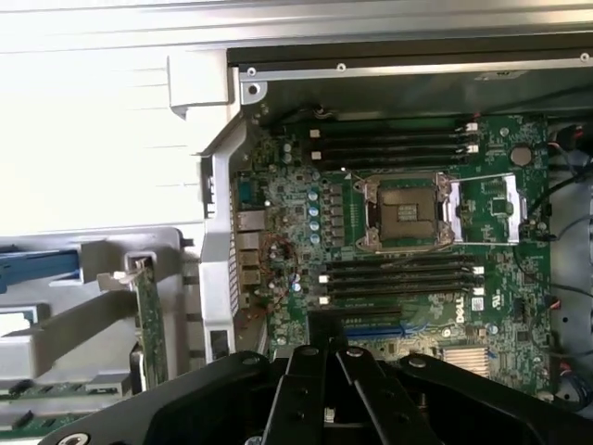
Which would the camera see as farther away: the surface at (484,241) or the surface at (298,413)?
the surface at (484,241)
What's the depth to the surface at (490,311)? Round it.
0.37 m
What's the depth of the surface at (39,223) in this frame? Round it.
0.37 m
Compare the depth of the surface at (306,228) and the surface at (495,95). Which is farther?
the surface at (306,228)
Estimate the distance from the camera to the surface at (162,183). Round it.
0.37 m
